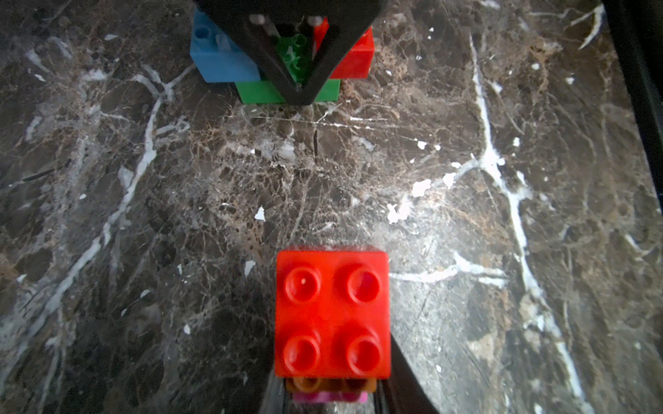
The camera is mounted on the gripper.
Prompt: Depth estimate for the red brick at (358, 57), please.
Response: Approximately 5.0 in.

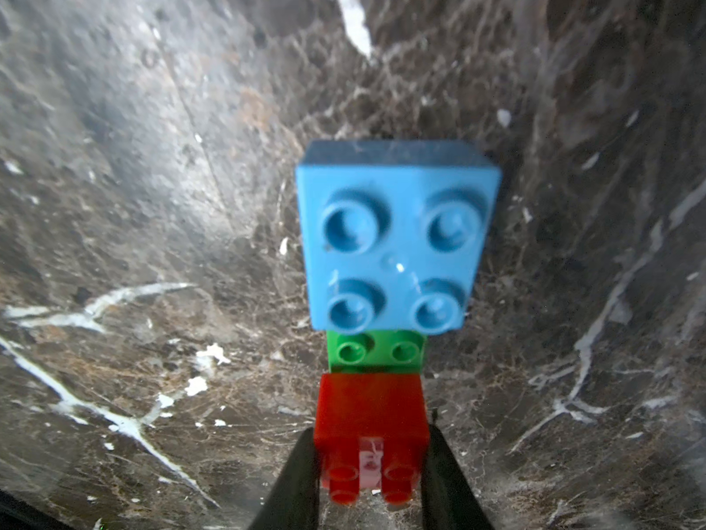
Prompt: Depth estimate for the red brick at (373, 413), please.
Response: Approximately 3.3 in.

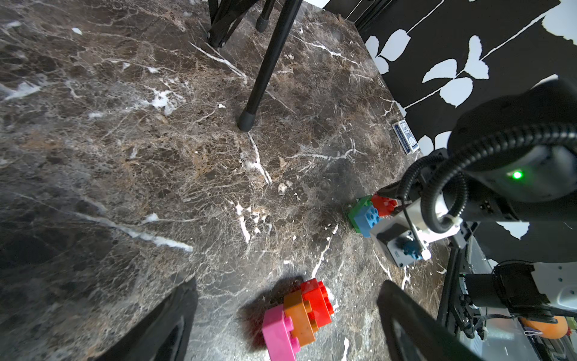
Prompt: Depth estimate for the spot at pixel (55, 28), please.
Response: Approximately 6.9 in.

